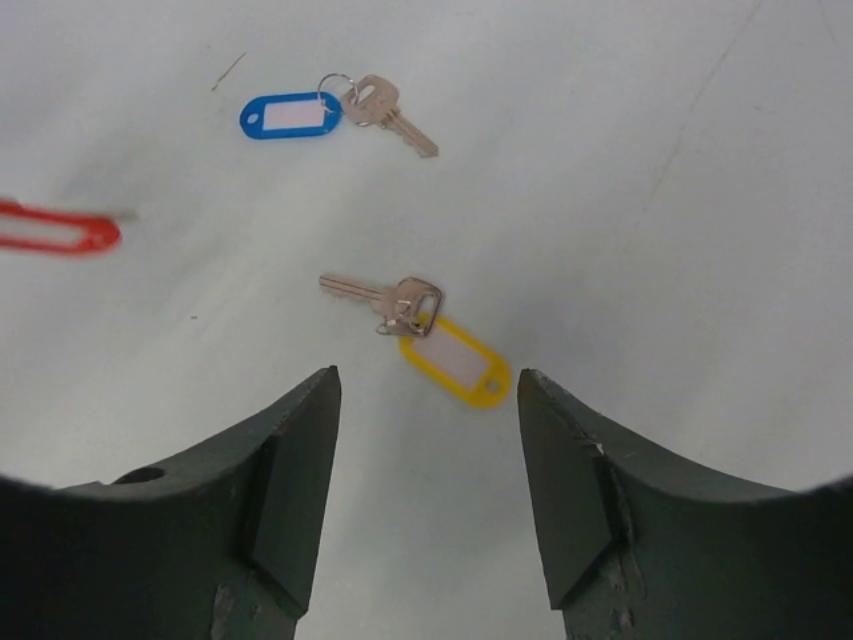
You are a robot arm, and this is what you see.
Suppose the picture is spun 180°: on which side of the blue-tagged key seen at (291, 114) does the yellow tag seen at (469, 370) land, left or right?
Left
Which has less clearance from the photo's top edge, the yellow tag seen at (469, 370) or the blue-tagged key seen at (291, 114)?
The blue-tagged key
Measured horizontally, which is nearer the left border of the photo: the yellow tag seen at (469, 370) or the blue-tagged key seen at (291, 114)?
The blue-tagged key
